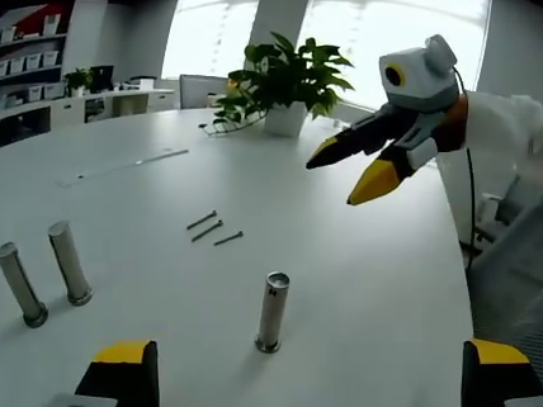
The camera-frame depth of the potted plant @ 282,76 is 793 mm.
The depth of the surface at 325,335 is 186 mm.
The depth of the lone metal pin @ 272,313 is 153 mm.
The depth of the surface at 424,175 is 807 mm.
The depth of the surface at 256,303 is 210 mm.
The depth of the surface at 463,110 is 220 mm.
